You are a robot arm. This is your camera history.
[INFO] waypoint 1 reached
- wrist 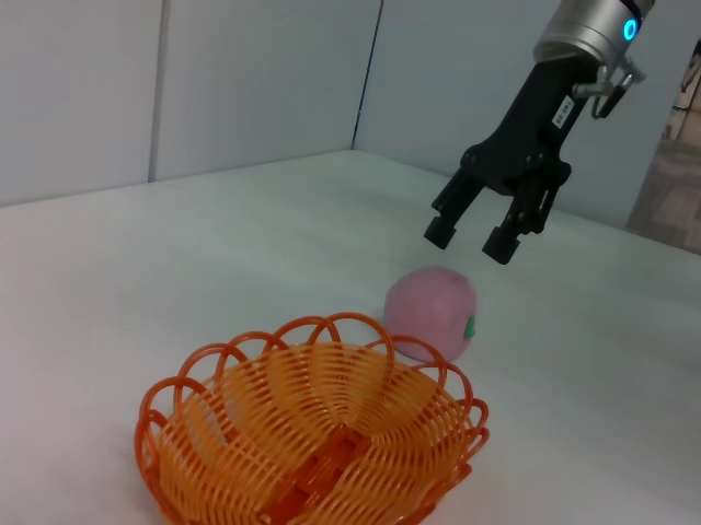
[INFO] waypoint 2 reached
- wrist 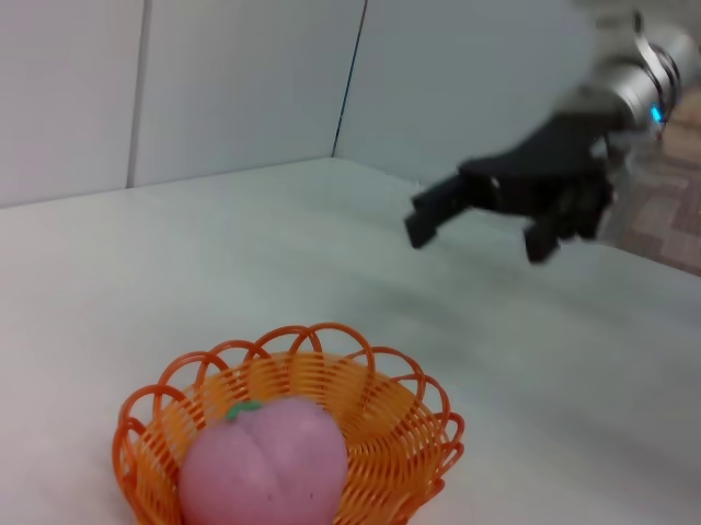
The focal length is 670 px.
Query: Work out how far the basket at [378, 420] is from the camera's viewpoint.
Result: 32.7 cm
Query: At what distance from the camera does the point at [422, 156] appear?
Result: 89.3 cm
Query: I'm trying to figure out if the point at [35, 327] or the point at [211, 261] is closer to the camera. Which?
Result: The point at [35, 327]
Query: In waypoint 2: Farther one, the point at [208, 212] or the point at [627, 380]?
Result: The point at [208, 212]
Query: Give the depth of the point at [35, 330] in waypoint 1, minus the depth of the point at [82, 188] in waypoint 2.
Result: -21.3 cm
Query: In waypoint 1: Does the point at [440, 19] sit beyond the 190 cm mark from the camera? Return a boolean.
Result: False
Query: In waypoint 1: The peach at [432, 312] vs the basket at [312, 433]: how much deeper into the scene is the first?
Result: 9.1 cm
